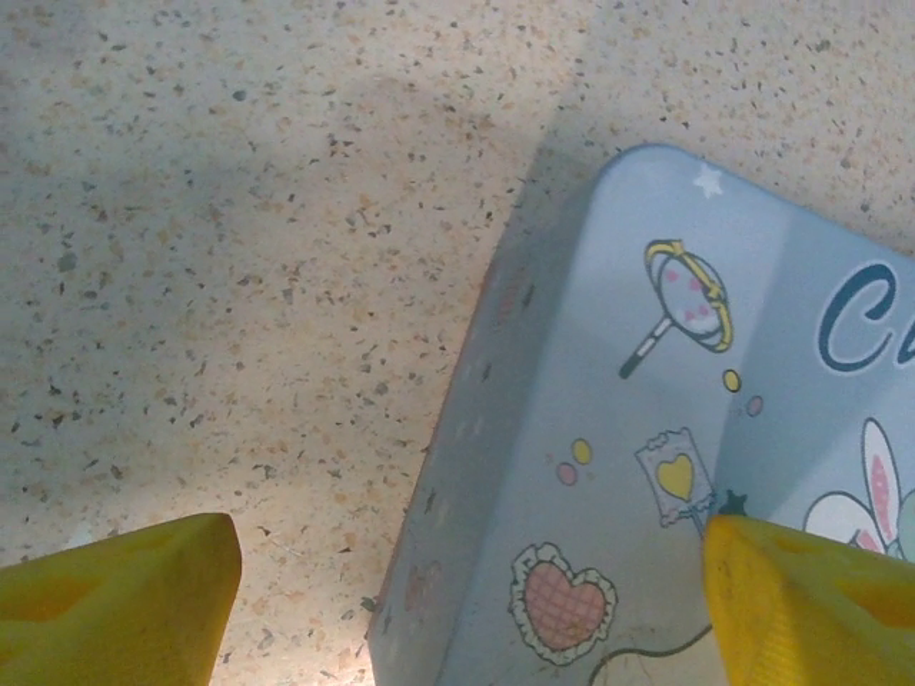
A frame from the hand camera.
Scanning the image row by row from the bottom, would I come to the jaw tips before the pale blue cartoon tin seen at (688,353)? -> yes
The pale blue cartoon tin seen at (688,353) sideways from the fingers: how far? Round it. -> 0.04m to the right
